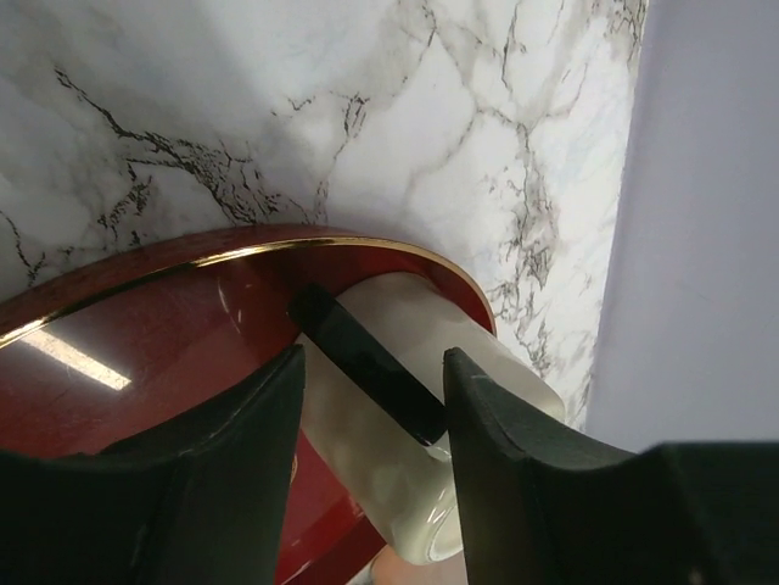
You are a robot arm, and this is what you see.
What's the range from the camera to the cream mug in m?
It's about 0.155 m away.
What's the sideways correction so the jaws line up with the cream mug in m?
Roughly 0.005 m right.
